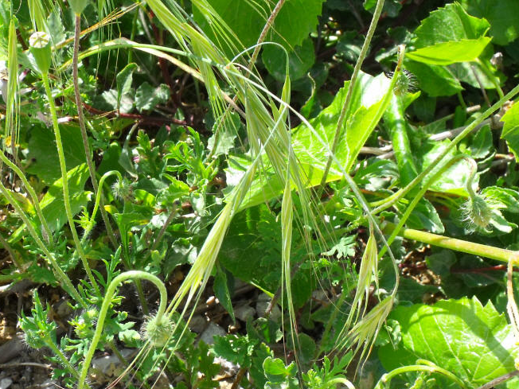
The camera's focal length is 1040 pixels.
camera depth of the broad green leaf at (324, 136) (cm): 45
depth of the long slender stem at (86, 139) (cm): 39
